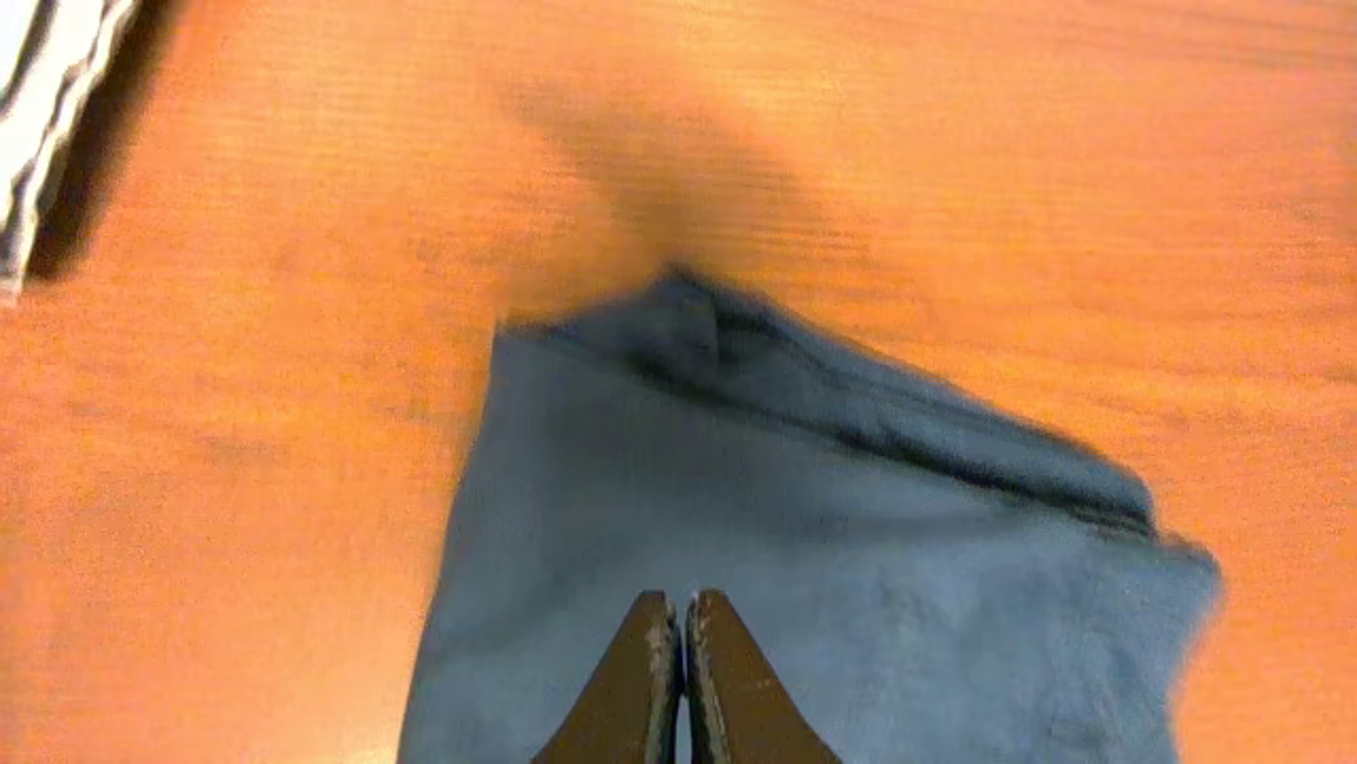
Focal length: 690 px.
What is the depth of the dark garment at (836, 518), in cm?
26.7
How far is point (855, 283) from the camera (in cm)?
28.7
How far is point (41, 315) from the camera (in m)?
0.239
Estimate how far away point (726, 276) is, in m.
0.280
